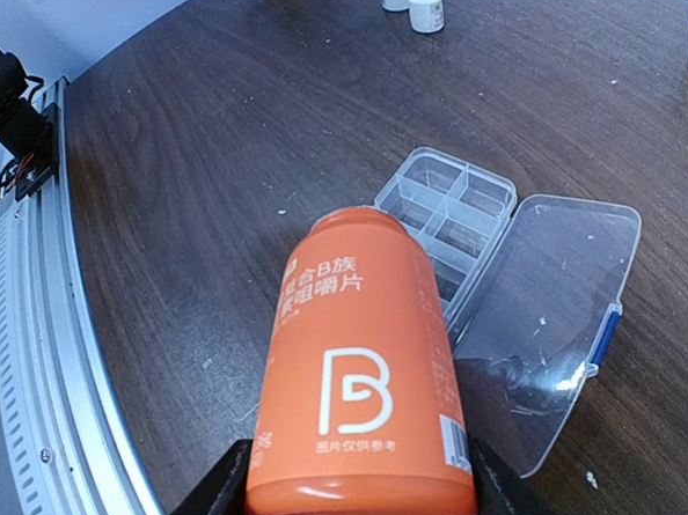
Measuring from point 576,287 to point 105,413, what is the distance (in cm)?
27.9

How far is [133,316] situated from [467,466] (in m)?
0.23

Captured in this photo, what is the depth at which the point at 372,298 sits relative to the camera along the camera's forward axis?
0.10 metres

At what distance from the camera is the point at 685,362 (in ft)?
0.46

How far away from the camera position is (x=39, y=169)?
0.35m

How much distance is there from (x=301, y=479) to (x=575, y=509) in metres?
0.14

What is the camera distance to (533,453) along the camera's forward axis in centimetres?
14.5

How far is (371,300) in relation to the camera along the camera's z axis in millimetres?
94

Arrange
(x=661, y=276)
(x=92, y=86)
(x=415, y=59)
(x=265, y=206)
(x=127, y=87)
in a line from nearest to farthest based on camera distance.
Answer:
(x=661, y=276) → (x=265, y=206) → (x=415, y=59) → (x=127, y=87) → (x=92, y=86)

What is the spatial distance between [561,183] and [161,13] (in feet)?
2.21

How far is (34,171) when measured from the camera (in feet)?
1.14

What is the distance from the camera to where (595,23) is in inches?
10.65

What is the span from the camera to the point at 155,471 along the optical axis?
17.8 centimetres

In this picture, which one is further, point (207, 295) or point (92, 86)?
point (92, 86)

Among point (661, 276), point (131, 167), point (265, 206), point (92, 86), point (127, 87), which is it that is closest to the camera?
point (661, 276)

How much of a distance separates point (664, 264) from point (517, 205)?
0.307ft

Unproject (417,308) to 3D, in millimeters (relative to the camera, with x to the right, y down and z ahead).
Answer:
(18, 13, 97)

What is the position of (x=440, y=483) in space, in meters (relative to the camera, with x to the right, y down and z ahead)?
(0.017, 0.041, 0.062)

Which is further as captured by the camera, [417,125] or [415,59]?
[415,59]

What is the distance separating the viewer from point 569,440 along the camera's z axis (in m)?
0.14

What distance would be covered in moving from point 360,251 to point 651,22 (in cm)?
41.3

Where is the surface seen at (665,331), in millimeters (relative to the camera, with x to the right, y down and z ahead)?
(163, 39, 150)

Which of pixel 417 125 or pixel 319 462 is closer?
pixel 319 462
